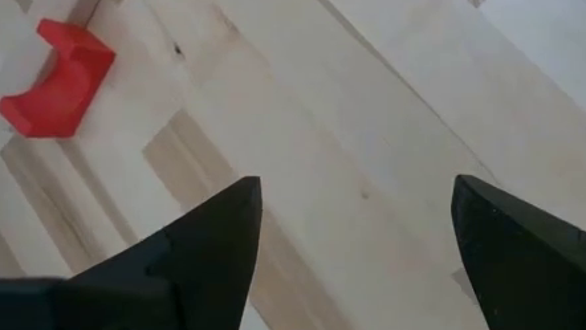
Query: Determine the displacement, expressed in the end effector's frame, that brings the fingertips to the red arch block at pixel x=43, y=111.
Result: 0.169 meters left, 0.024 meters down, 0.134 meters forward
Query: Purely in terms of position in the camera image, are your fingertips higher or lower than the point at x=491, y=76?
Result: lower
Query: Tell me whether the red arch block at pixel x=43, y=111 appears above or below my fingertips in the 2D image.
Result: above
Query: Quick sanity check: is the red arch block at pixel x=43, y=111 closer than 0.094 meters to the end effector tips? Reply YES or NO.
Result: NO
